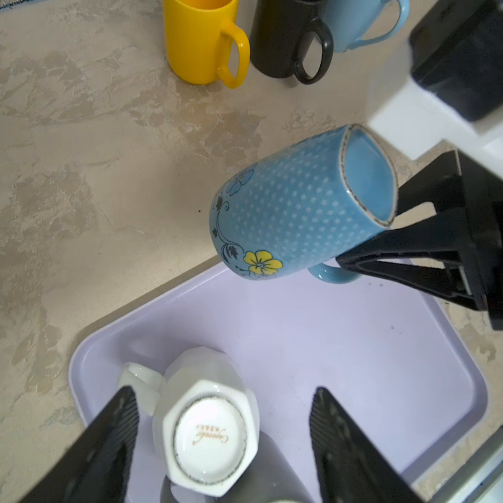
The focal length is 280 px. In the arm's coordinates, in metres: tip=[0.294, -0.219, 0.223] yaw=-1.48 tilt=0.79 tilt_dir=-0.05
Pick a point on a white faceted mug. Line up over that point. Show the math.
White faceted mug: pixel (199, 402)
Spot straight below the gripper: (209, 373)
Error right in the image ≈ -0.006 m
Error up in the image ≈ -0.015 m
Image right, in the arm's axes = (cos(yaw), sin(yaw)) = (cos(-1.48), sin(-1.48)) = (0.091, -0.996)
Image up, in the arm's axes = (-sin(yaw), cos(yaw)) = (0.996, 0.091)
Move = error right × image right + error up × image up = -0.006 × (0.091, -0.996) + (-0.015) × (0.996, 0.091) = (-0.015, 0.005) m
Goal = tip + move = (0.294, -0.219) + (-0.015, 0.005) = (0.279, -0.214) m
Length of the move = √((-0.015)² + 0.005²) = 0.016 m
Already lined up (within 0.02 m)? 0.016 < 0.02, so yes
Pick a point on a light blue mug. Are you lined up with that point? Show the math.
Light blue mug: pixel (311, 201)
Spot straight below the gripper: (209, 373)
Error right in the image ≈ 0.041 m
Error up in the image ≈ 0.078 m
Image right, in the arm's axes = (cos(yaw), sin(yaw)) = (cos(-1.48), sin(-1.48)) = (0.091, -0.996)
Image up, in the arm's axes = (-sin(yaw), cos(yaw)) = (0.996, 0.091)
Move = error right × image right + error up × image up = 0.041 × (0.091, -0.996) + 0.078 × (0.996, 0.091) = (0.081, -0.034) m
Goal = tip + move = (0.294, -0.219) + (0.081, -0.034) = (0.375, -0.253) m
Length of the move = √(0.081² + (-0.034)²) = 0.088 m
Lined up (within 0.02 m)? 0.088 ≥ 0.02, so no
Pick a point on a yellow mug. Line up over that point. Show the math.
Yellow mug: pixel (202, 30)
Spot straight below the gripper: (209, 373)
Error right in the image ≈ -0.011 m
Error up in the image ≈ 0.302 m
Image right, in the arm's axes = (cos(yaw), sin(yaw)) = (cos(-1.48), sin(-1.48)) = (0.091, -0.996)
Image up, in the arm's axes = (-sin(yaw), cos(yaw)) = (0.996, 0.091)
Move = error right × image right + error up × image up = -0.011 × (0.091, -0.996) + 0.302 × (0.996, 0.091) = (0.300, 0.038) m
Goal = tip + move = (0.294, -0.219) + (0.300, 0.038) = (0.594, -0.181) m
Length of the move = √(0.300² + 0.038²) = 0.302 m
Already lined up (within 0.02 m)? 0.302 ≥ 0.02, so no
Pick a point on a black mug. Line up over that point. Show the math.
Black mug: pixel (289, 22)
Spot straight below the gripper: (209, 373)
Error right in the image ≈ 0.086 m
Error up in the image ≈ 0.334 m
Image right, in the arm's axes = (cos(yaw), sin(yaw)) = (cos(-1.48), sin(-1.48)) = (0.091, -0.996)
Image up, in the arm's axes = (-sin(yaw), cos(yaw)) = (0.996, 0.091)
Move = error right × image right + error up × image up = 0.086 × (0.091, -0.996) + 0.334 × (0.996, 0.091) = (0.340, -0.055) m
Goal = tip + move = (0.294, -0.219) + (0.340, -0.055) = (0.634, -0.274) m
Length of the move = √(0.340² + (-0.055)²) = 0.344 m
Already lined up (within 0.02 m)? 0.344 ≥ 0.02, so no
